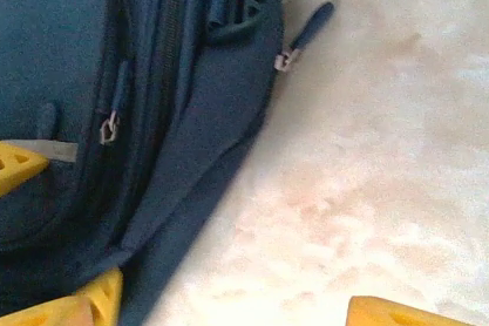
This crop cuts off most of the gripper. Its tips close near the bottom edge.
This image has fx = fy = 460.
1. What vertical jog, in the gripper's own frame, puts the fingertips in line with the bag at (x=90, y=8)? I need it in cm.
3.3 up
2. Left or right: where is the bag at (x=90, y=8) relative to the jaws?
left
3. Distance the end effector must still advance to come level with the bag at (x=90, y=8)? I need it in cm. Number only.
17.6
